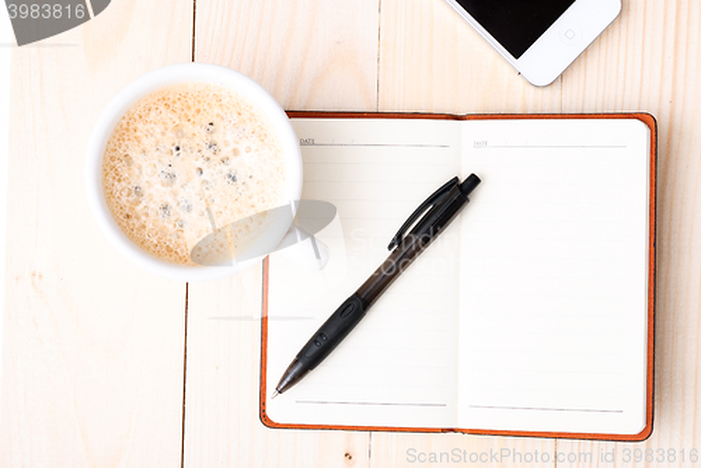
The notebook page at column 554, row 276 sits thirty-seven centimetres from the camera.
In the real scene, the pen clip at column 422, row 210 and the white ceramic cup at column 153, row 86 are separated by thirteen centimetres, point to point.
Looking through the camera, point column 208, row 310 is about thirty-nine centimetres away.
